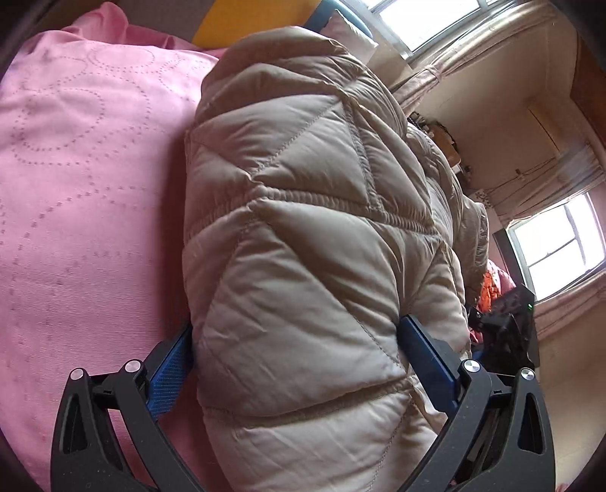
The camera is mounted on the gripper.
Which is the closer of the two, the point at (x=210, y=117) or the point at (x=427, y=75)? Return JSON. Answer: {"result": "point at (x=210, y=117)"}
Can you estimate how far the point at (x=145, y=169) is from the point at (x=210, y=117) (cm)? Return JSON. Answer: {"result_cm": 7.2}
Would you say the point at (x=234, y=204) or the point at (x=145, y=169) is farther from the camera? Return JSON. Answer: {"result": "point at (x=145, y=169)"}
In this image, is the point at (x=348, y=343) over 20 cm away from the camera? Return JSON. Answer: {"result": false}
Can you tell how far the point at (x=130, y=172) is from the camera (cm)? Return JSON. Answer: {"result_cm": 13.1}
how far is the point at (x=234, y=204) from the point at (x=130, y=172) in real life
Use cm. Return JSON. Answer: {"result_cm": 11.7}
